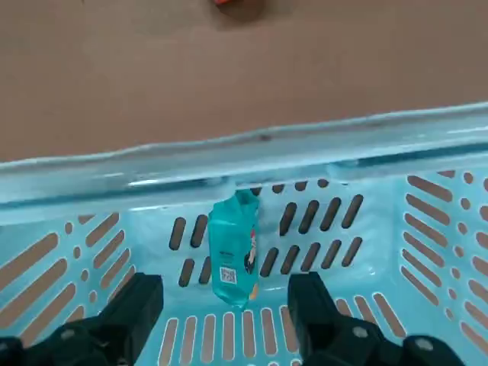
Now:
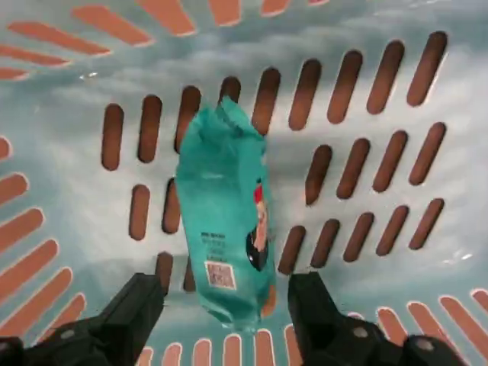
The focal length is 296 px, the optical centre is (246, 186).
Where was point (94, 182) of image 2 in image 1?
[156, 215]
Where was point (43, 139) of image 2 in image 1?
hidden
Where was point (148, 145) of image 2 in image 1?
hidden
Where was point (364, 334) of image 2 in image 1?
on the gripper
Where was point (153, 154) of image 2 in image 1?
hidden
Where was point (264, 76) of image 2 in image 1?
hidden
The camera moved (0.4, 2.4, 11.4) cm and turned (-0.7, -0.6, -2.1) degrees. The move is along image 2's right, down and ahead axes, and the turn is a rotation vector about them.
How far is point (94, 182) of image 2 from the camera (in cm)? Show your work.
In image 1: (156, 215)
Lens distortion: small
Without the rotation = (156, 215) rotated by (0.7, 0.6, 2.1) degrees = (159, 208)
Parallax in x = 159 - 94 = 65 px
Pixels from centre = 159 - 246 = -87 px
Depth = (focal length * move right - pixels from centre * move ahead) / parallax = (296 * 0.4 - (-87) * 11.4) / 65 = (118.4 - (-991.8)) / 65 = 1110.2 / 65 = 17.1 cm
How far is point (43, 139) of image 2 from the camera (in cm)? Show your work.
In image 1: hidden, so can't triangulate
Estimated depth ~ 16.1 cm
